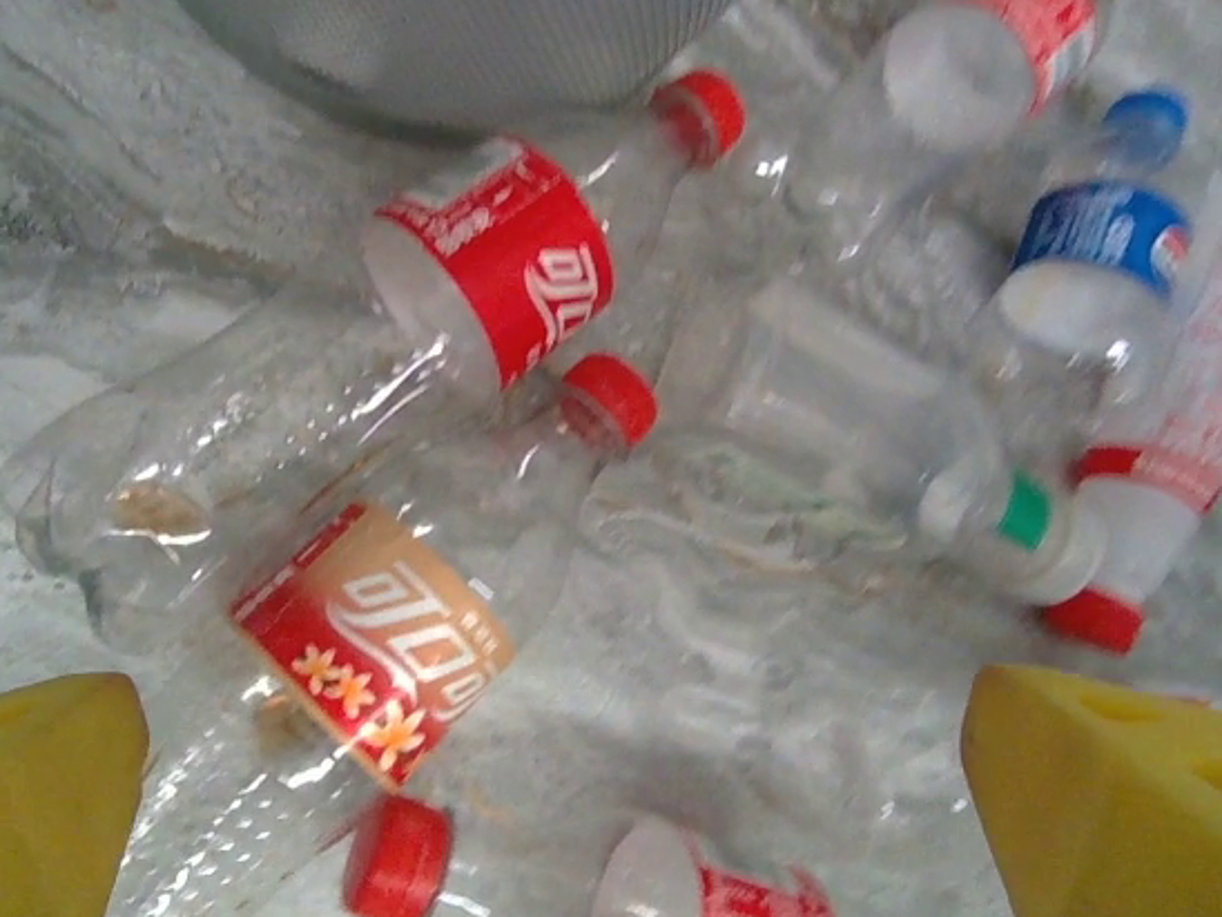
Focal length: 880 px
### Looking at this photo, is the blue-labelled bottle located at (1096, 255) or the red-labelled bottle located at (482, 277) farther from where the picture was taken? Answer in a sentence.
Between the blue-labelled bottle located at (1096, 255) and the red-labelled bottle located at (482, 277), the one lying at greater depth is the blue-labelled bottle.

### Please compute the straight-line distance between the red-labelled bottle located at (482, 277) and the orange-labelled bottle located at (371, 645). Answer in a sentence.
distance from the red-labelled bottle located at (482, 277) to the orange-labelled bottle located at (371, 645) is roughly 9.5 cm

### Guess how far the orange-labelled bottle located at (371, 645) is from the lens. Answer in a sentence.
From the viewpoint of this photo, the orange-labelled bottle located at (371, 645) is 20.2 cm away.

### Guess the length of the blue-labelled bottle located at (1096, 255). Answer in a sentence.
Measured end to end, the blue-labelled bottle located at (1096, 255) is approximately 14.6 cm.

